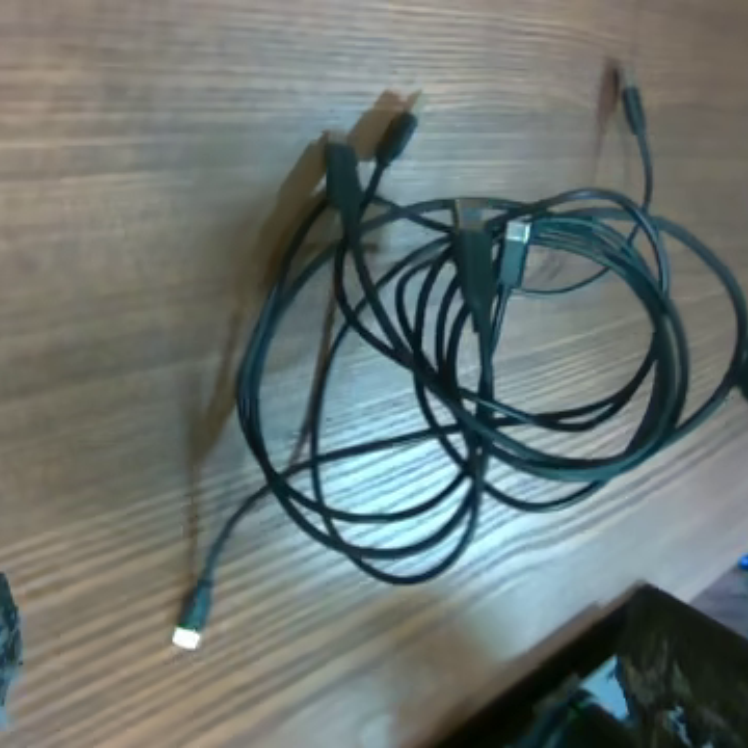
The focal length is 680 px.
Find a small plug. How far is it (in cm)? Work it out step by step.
Position in the image: (194, 613)
Endpoints: (183, 646), (205, 579)
Size in pixels = √((205 − 183)² + (646 − 579)²) = 71 px
Real size ≈ 2.9 cm
Distance from the camera = focal length × real size ÷ size in pixels = 680 × 2.9 ÷ 71 = 27.8 cm
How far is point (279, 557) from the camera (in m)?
0.286
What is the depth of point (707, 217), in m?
0.430
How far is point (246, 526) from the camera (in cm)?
27.1
